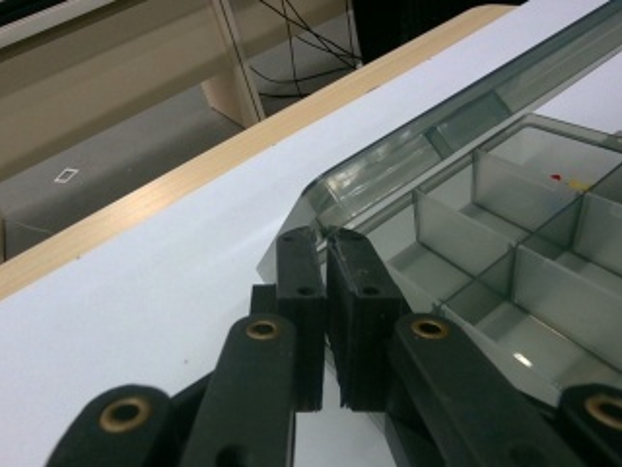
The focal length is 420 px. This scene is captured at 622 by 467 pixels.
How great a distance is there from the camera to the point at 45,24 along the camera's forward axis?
116.1 centimetres

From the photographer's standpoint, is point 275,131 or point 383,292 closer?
point 383,292

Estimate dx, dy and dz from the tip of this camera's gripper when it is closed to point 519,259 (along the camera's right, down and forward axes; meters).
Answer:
(0.095, 0.005, 0.090)

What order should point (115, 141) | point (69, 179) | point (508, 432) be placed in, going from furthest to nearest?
point (115, 141)
point (69, 179)
point (508, 432)

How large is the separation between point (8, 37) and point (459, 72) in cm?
129.8

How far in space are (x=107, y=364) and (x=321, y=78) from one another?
201.7 cm

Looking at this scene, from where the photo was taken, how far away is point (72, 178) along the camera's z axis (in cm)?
196.8

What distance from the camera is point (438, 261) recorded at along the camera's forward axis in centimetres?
25.4

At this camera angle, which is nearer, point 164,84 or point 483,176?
point 483,176

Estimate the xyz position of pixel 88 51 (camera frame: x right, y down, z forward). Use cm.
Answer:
(-72.6, -59.3, 132.6)

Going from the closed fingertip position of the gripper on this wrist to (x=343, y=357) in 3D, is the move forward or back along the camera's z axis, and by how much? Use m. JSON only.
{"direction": "back", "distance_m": 0.031}

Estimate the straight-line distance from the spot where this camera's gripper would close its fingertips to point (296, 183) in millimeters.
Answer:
239

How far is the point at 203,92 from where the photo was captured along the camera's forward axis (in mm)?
2384

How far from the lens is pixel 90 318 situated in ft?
0.931

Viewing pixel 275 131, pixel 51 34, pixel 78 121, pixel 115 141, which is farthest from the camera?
pixel 115 141

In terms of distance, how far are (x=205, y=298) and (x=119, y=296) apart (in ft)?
0.227

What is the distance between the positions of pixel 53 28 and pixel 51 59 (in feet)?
0.304

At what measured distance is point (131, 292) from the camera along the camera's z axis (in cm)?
29.4

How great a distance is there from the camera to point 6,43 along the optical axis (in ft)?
3.779

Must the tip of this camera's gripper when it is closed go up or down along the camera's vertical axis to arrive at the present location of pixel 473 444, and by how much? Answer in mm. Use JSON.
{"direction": "down", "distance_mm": 16}

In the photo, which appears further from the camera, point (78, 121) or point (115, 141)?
point (115, 141)

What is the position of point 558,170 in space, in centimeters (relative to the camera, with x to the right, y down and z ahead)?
(14.6, -3.7, 25.8)

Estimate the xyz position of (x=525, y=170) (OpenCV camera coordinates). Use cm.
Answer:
(11.9, -3.5, 24.1)

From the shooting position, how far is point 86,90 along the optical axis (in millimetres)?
1379

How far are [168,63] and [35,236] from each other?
88.5 centimetres

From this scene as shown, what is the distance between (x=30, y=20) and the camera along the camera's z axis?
3.611 feet

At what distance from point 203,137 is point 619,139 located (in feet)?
6.294
